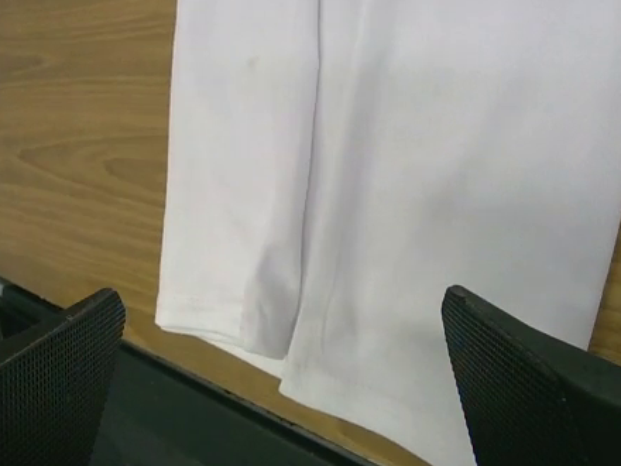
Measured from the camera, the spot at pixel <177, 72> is 0.31m away.
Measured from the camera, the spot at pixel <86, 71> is 0.37m away.
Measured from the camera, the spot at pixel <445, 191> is 0.22m away.
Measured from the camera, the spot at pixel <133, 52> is 0.34m away.
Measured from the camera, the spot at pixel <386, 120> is 0.23m away.
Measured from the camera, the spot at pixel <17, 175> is 0.44m away.
